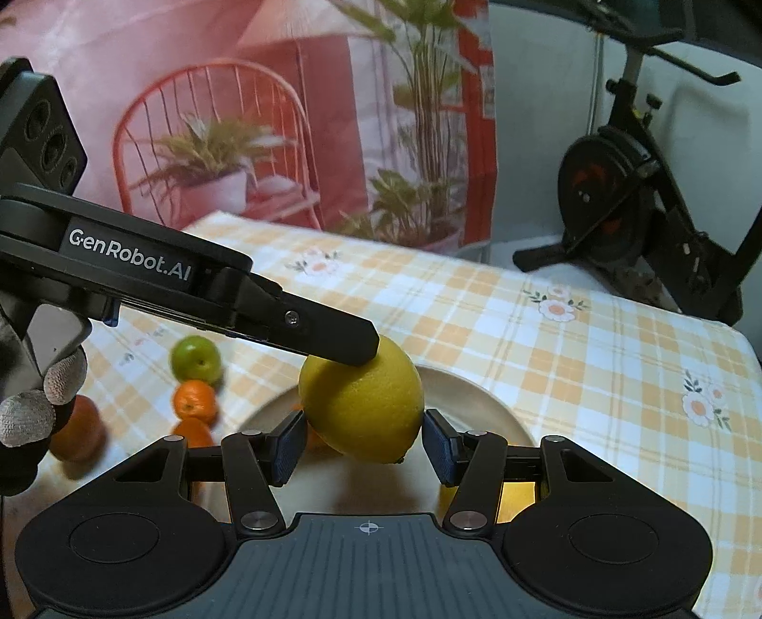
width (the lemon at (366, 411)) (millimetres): 45
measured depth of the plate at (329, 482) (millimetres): 204
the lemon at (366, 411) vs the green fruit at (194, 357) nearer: lemon
